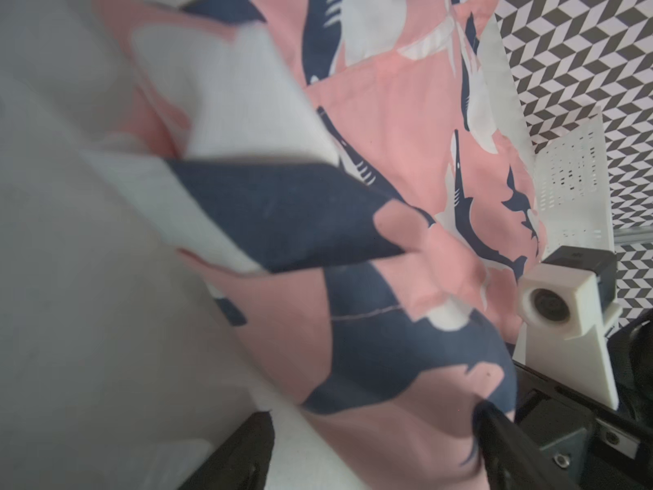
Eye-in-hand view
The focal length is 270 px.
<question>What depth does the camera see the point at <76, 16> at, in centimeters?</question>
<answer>7.2</answer>
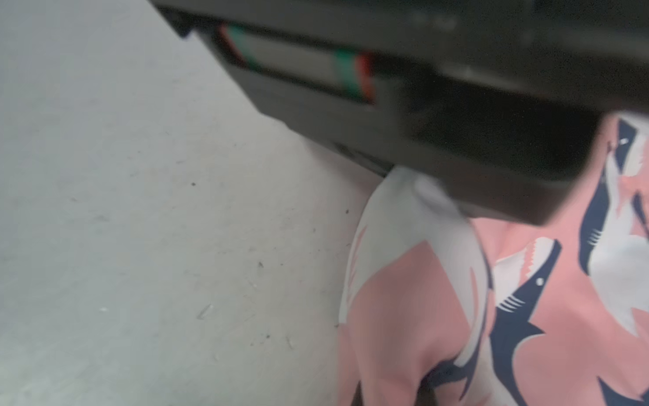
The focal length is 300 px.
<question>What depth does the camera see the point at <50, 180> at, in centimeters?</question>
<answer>9.8</answer>
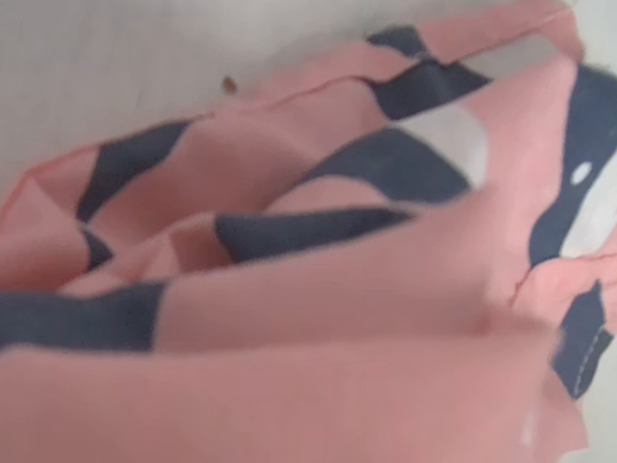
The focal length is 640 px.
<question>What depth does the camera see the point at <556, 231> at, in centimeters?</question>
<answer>14.0</answer>
